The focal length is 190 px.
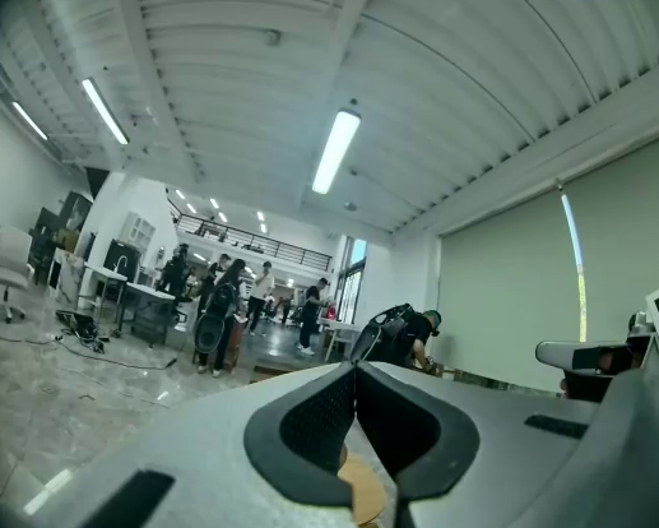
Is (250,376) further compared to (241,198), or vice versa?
(241,198)

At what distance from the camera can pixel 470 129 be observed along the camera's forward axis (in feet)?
4.17

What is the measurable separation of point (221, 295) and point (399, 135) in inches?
102.56

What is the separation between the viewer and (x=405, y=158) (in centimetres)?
188.0

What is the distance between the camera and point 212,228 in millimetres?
5107

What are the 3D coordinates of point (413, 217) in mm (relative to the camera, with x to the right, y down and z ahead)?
(1370, -774, 2951)

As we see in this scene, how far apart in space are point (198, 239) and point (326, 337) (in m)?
4.41

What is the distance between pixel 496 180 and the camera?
152.6 cm

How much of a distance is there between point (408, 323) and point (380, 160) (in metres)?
1.79

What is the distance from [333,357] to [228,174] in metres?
3.82

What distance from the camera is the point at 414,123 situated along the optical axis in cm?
144.0

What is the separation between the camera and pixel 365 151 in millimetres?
1939

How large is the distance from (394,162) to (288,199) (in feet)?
6.36

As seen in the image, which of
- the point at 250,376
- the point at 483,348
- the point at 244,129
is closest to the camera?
the point at 483,348

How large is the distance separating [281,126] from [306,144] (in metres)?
0.35

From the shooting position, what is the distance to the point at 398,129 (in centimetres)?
156.3

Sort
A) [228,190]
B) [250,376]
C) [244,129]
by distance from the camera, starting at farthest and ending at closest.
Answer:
[228,190] > [250,376] > [244,129]

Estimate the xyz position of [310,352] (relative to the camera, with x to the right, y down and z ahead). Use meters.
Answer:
(-0.389, 1.711, 3.551)

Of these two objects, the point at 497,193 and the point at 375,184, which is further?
the point at 375,184

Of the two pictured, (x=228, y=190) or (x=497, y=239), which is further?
(x=228, y=190)

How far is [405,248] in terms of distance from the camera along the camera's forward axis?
314.0 cm

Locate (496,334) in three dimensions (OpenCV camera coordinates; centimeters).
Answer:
(162.6, 70.2, 143.9)

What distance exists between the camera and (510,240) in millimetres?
1525
